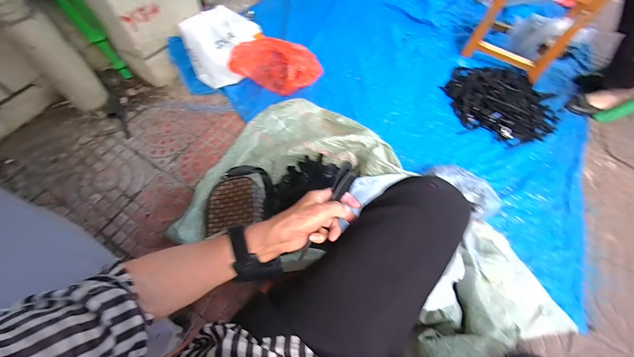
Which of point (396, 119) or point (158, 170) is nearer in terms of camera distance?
point (158, 170)

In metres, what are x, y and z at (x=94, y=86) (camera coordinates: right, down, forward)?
(-0.782, -0.323, 0.965)

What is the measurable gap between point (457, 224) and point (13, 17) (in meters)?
1.176

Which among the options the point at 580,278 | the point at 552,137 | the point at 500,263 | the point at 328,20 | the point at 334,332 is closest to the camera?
the point at 334,332

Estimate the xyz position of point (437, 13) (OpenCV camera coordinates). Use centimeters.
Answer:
(58.1, -79.3, 132.0)

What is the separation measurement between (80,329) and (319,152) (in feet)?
2.208

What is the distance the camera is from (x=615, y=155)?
1012 mm

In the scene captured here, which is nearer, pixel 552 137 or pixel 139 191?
pixel 139 191

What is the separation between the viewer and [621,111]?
1.015 metres

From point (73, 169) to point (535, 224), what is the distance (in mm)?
1467

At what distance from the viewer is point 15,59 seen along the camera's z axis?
2.646ft

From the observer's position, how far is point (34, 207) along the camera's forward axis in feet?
2.513

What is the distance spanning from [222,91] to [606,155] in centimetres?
146.1

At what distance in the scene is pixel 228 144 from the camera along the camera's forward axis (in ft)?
3.166

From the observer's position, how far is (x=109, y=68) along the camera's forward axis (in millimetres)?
1011

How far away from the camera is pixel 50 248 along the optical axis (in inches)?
30.47

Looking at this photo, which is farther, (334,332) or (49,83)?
(49,83)

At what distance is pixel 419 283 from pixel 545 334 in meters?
0.556

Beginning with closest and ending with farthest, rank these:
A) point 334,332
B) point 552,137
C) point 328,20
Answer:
1. point 334,332
2. point 552,137
3. point 328,20

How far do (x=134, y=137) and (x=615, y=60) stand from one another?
1.626 meters

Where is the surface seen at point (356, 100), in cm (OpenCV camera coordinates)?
(15.8, -31.0, 108.8)

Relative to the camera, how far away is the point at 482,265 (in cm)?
63.3

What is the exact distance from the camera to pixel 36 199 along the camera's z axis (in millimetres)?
830
